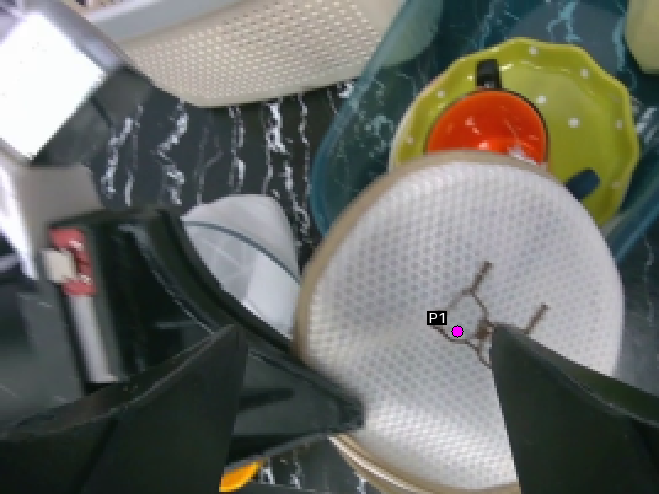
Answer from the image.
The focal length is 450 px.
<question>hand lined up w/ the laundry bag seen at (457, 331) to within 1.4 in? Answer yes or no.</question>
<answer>no</answer>
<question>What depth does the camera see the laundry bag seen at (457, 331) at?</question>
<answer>7.7 in</answer>
